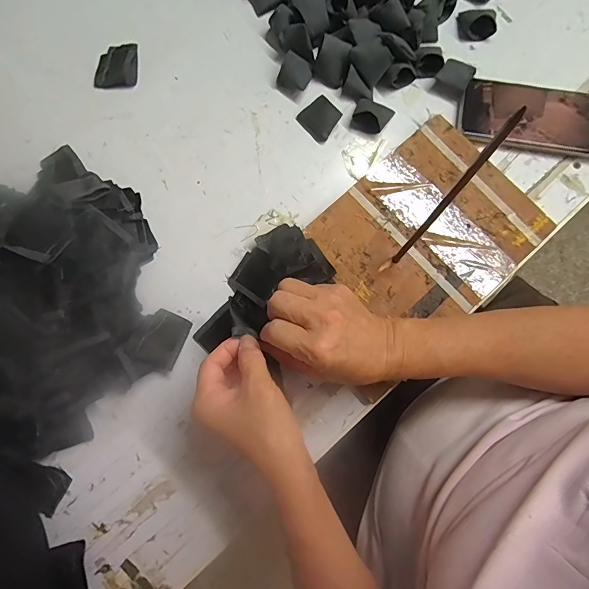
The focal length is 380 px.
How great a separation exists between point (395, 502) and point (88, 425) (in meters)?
0.30

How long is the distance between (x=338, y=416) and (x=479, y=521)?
0.15 meters

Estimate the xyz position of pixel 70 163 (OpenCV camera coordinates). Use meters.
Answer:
(-0.247, -0.145, 0.413)

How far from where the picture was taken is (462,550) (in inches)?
9.83

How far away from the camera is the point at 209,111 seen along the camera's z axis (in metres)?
0.43

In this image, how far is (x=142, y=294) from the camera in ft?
1.29

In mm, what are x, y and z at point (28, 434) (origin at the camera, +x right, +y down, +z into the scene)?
(-228, 120, 322)

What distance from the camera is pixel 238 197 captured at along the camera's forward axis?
41.5 centimetres

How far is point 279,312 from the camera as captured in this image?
281 millimetres

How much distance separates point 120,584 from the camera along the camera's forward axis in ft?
1.14

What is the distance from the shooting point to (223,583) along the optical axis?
1029mm

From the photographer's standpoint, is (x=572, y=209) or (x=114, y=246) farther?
(x=572, y=209)

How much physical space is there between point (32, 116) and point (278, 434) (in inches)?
17.75

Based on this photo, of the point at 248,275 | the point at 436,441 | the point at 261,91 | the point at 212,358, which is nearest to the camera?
the point at 212,358

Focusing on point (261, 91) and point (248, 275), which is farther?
point (261, 91)

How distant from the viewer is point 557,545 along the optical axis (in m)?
0.21

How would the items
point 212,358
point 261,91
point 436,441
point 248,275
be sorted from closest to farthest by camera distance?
point 212,358 → point 436,441 → point 248,275 → point 261,91

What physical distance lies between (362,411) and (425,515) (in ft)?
0.33

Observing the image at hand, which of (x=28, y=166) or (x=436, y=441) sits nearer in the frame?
(x=436, y=441)

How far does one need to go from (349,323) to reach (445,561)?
0.17 m

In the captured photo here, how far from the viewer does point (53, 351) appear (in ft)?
1.04

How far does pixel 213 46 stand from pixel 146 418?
16.98 inches

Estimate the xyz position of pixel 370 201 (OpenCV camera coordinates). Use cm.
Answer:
(8.1, -9.9, 40.2)
